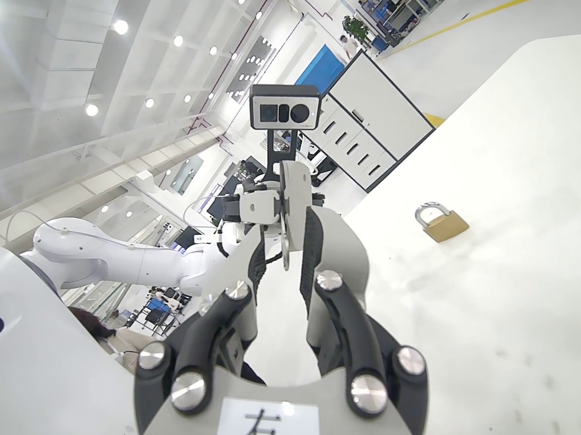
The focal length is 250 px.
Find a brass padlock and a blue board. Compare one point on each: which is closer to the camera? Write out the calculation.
Brass padlock: at (444, 227), depth ≈ 31.9 cm
Blue board: at (323, 70), depth ≈ 179.7 cm
Compare the depths: 31.9 < 179.7
Closer: brass padlock
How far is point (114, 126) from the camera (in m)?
4.116
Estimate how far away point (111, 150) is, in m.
4.377
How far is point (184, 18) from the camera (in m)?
3.782
